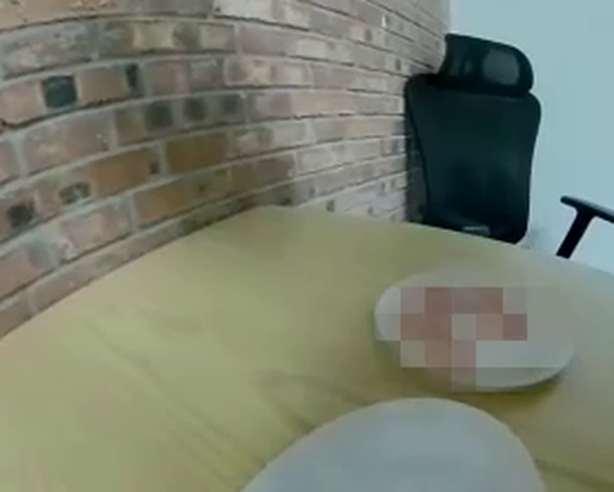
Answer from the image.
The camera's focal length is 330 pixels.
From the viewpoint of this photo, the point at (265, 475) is 0.128 m away.
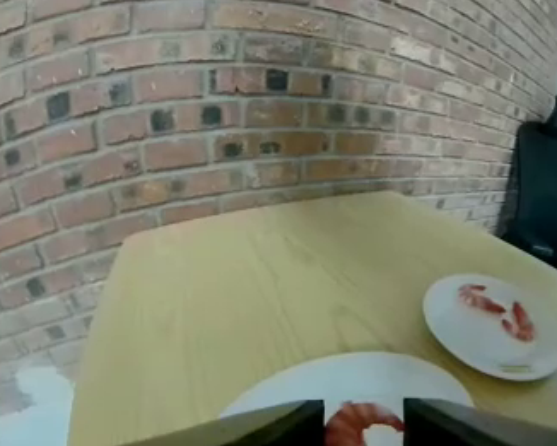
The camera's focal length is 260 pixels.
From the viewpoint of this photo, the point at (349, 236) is 0.398 m away.
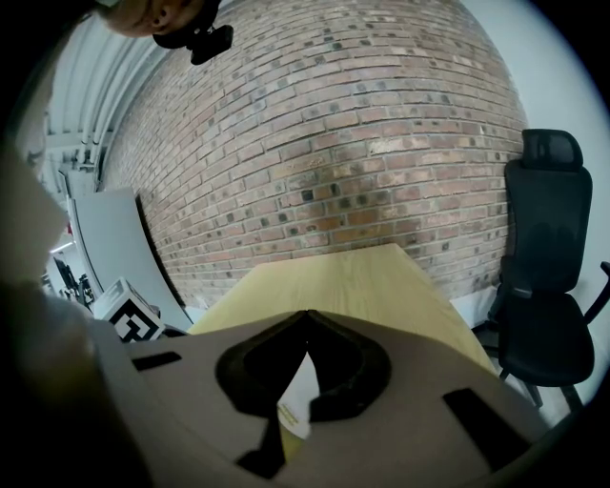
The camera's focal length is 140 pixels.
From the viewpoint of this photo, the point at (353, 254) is 0.509 m away.
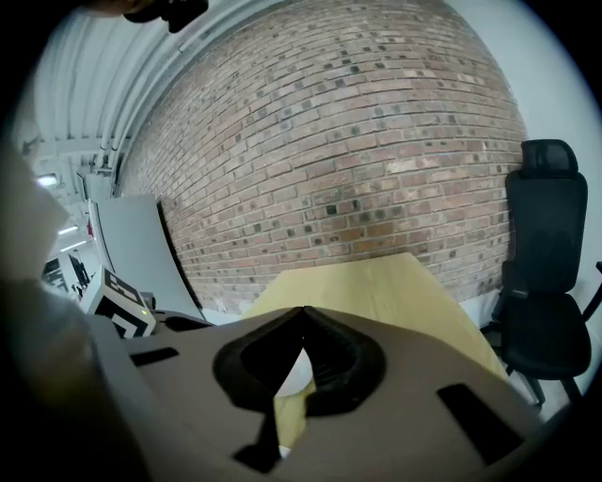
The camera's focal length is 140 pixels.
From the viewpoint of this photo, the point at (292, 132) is 0.532 m away.
